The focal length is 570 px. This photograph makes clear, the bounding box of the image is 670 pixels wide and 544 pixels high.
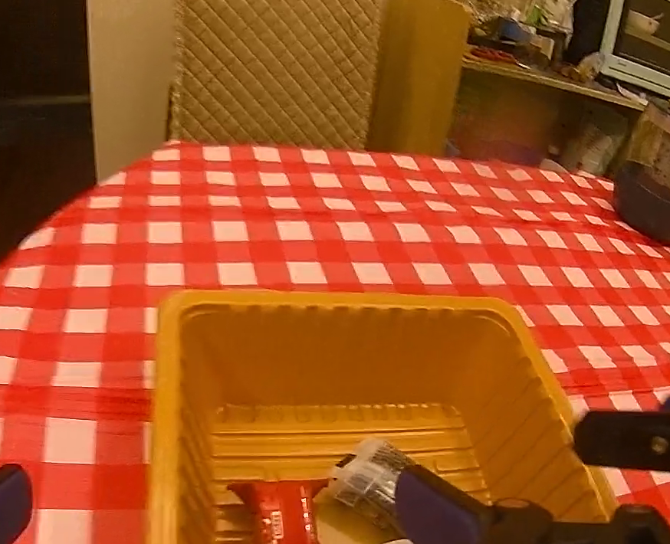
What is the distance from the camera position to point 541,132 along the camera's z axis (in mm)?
1557

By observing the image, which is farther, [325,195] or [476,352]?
[325,195]

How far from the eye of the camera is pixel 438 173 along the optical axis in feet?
2.164

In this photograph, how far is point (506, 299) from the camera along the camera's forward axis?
475 mm

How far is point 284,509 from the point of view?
24.2 cm

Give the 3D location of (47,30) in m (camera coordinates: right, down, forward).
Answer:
(-1.398, -1.292, 2.484)

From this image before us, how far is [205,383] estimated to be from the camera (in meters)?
0.299

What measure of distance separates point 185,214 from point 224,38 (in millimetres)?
730

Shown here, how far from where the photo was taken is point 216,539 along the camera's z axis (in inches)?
9.92

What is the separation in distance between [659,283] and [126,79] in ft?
4.027

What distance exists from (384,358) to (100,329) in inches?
7.34

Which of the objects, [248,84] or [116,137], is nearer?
[248,84]

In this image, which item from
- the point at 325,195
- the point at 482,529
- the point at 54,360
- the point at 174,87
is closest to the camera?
the point at 482,529

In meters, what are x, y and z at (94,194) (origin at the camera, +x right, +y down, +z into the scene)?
(-0.222, -0.077, 0.500)

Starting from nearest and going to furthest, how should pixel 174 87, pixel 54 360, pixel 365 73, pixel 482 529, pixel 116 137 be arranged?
pixel 482 529
pixel 54 360
pixel 174 87
pixel 365 73
pixel 116 137

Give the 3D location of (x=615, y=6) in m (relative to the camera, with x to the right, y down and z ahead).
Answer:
(0.685, -0.620, 1.119)

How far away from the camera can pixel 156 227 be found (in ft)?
1.524

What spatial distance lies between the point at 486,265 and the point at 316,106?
2.597 ft

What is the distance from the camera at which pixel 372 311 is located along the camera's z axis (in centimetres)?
32.0

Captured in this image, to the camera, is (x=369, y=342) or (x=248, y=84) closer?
(x=369, y=342)

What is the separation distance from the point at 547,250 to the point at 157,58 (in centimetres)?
108.4

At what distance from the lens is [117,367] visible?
329 millimetres

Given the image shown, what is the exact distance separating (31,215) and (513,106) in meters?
1.609
